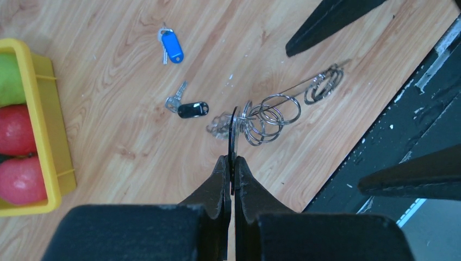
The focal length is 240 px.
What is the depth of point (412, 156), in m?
0.338
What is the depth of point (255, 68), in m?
0.349
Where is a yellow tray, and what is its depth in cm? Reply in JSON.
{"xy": [36, 67], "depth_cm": 33.8}
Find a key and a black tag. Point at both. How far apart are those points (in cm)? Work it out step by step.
Key: pixel (173, 100), depth ≈ 36.4 cm
Black tag: pixel (191, 110), depth ≈ 36.0 cm
Gap across the image ≈ 3.2 cm
Depth gap = 36.4 - 36.0 = 0.4 cm
Total distance = √(gap across the image² + depth gap²) = √(3.2² + 0.4²) = 3.2 cm
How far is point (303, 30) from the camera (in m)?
0.117
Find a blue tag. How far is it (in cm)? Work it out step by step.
Position in the image: (170, 42)
Opposite edges: (166, 31), (179, 62)
Size in pixels = √((179 - 166)² + (62 - 31)²) = 34 px
Physical size ≈ 4.9 cm
Depth = focal length × physical size / size in pixels = 240 × 4.9 / 34 = 34.6 cm
